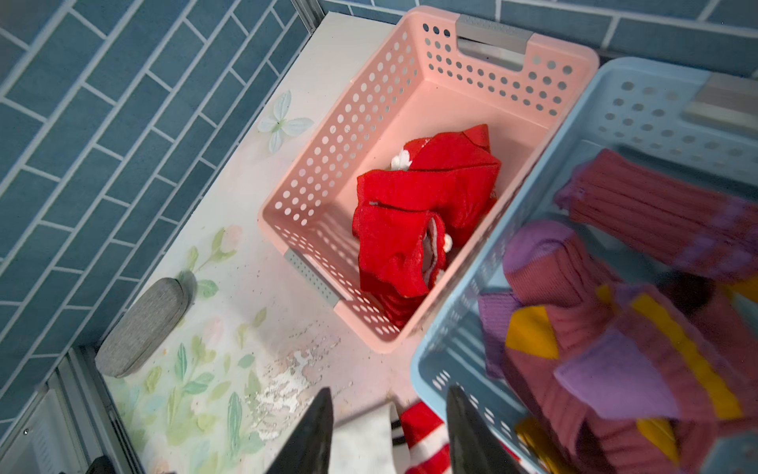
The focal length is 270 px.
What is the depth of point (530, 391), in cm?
22.1
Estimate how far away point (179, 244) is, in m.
0.455
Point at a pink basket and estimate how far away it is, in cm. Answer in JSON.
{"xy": [424, 89], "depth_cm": 36.9}
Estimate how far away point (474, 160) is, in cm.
26.7
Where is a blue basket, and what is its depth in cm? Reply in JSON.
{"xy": [627, 115], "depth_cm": 23.4}
